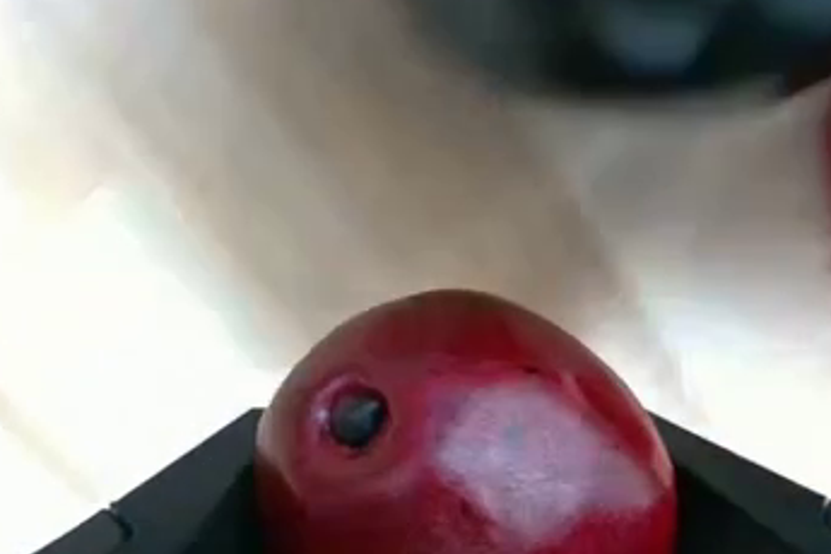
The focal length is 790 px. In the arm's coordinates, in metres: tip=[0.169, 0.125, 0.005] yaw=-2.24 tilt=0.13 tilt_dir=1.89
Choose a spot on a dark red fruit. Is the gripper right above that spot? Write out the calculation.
Dark red fruit: pixel (458, 516)
Where the gripper would land: (458, 447)
Offset right in the image ≈ -0.002 m
Offset up in the image ≈ 0.017 m (measured in the arm's xy plane; from this camera angle, the point appears below the landing spot)
Image right, in the arm's axes = (cos(yaw), sin(yaw)) = (cos(-2.24), sin(-2.24)) = (-0.620, -0.784)
Image up, in the arm's axes = (-sin(yaw), cos(yaw)) = (0.784, -0.620)
Move = offset right × image right + offset up × image up = -0.002 × (-0.620, -0.784) + 0.017 × (0.784, -0.620) = (0.015, -0.009) m
Goal = tip + move = (0.169, 0.125) + (0.015, -0.009) = (0.184, 0.116) m
Length of the move = √(0.015² + (-0.009)²) = 0.017 m
Lined up (within 0.02 m)? 0.017 < 0.02, so yes
